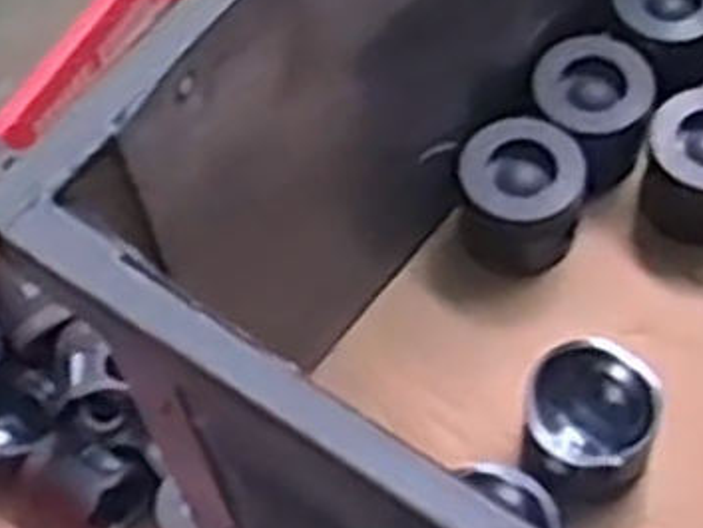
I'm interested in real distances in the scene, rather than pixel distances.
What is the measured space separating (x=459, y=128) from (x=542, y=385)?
196 mm

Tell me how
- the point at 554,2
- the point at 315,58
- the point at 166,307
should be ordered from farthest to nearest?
1. the point at 554,2
2. the point at 315,58
3. the point at 166,307

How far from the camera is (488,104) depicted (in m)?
1.022

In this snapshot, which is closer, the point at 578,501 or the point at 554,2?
the point at 578,501

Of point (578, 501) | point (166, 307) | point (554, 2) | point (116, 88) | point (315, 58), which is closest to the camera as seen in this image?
point (166, 307)

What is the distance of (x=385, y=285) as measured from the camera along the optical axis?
1.010 metres

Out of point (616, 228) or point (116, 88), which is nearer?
point (116, 88)

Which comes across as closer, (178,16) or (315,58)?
(178,16)

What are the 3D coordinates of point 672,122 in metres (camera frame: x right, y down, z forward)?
(0.222, -0.098, 1.009)

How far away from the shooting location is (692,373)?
98.7 centimetres

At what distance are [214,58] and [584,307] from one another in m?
0.413

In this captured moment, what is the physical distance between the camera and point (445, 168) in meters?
1.013

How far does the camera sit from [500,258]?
1041mm

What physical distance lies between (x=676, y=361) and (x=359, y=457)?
470 millimetres

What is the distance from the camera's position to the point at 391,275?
1.010 metres

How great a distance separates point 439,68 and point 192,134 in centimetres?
32.3

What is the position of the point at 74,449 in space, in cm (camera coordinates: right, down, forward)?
(-22.2, 14.9, 119.7)

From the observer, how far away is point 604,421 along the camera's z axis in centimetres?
94.2

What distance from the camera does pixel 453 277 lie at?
1.035m

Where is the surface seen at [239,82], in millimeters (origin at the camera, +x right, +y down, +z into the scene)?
(-55, -90, 737)

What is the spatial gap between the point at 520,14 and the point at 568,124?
8.6cm

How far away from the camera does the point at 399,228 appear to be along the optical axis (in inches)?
39.80
